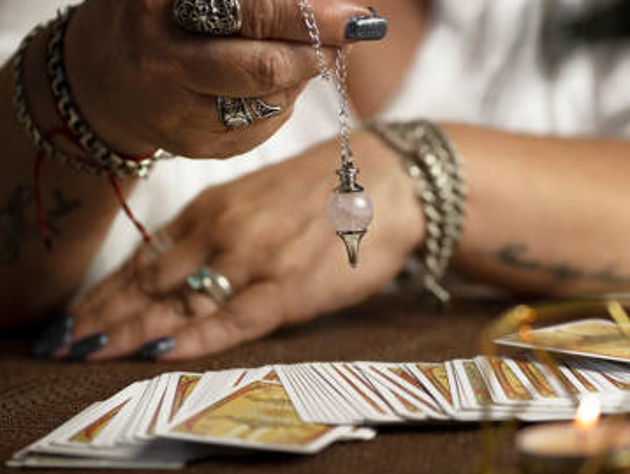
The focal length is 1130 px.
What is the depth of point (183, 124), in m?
0.372
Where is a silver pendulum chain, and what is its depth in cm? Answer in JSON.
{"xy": [347, 191], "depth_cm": 36.2}
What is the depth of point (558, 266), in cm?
55.1
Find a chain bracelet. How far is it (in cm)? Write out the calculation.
Pixel: (432, 192)
Edge pixels: (417, 120), (447, 302)
Size in pixels = √((447 − 417)² + (302 − 120)²) = 184 px
Real size ≈ 8.3 cm
Distance from the camera = focal length × real size / size in pixels = 1130 × 8.3 / 184 = 51.0 cm
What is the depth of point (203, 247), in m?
0.497
